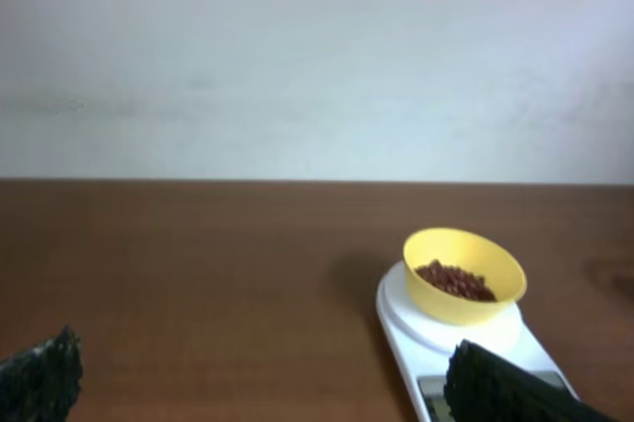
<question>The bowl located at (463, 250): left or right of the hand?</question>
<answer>right</answer>
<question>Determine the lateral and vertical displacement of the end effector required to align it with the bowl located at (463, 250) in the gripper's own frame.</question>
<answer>22.2 cm to the right; 15.9 cm down</answer>
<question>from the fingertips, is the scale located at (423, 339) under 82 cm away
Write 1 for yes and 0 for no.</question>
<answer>1</answer>
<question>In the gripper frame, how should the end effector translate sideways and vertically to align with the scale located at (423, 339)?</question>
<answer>15.1 cm to the right; 20.6 cm down</answer>
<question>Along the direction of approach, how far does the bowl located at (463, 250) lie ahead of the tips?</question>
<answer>32.3 cm</answer>
